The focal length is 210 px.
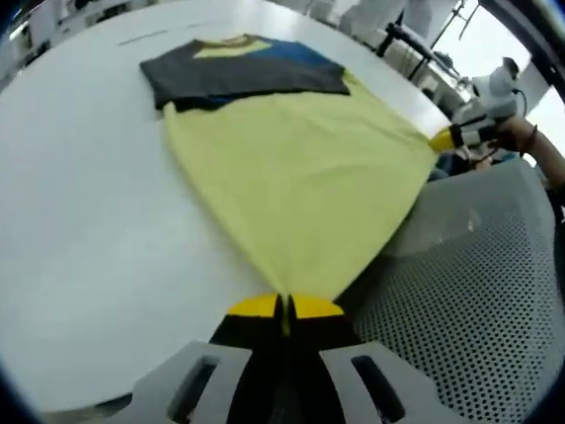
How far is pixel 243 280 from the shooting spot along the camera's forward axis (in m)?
0.14

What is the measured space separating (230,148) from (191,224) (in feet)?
0.24

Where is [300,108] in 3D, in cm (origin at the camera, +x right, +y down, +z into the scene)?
(2.1, -12.1, 22.4)

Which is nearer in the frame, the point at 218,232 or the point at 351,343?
the point at 351,343

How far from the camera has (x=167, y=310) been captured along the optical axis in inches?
4.44

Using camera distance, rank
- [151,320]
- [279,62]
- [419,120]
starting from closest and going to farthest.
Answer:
1. [151,320]
2. [279,62]
3. [419,120]

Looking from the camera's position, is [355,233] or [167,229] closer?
[167,229]

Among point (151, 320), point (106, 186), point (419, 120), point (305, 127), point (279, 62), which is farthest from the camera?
point (419, 120)

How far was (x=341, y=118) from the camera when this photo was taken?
0.780 feet

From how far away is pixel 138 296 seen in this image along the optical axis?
11.1cm

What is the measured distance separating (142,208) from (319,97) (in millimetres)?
251

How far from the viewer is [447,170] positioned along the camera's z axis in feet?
2.42

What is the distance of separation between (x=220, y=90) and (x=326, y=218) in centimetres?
18.8

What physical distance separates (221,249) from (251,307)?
0.06 meters

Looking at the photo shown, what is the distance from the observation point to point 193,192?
0.16 metres

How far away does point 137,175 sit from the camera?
0.15 meters

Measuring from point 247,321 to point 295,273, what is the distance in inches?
2.20

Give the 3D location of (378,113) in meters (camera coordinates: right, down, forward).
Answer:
(0.154, -0.157, 0.284)

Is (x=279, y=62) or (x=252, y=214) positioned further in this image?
(x=279, y=62)

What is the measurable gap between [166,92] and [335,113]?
0.689 feet

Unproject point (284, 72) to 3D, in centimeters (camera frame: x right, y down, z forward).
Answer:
(0.4, -20.5, 26.2)

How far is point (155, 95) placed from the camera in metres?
0.18

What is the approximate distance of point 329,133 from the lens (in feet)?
0.70
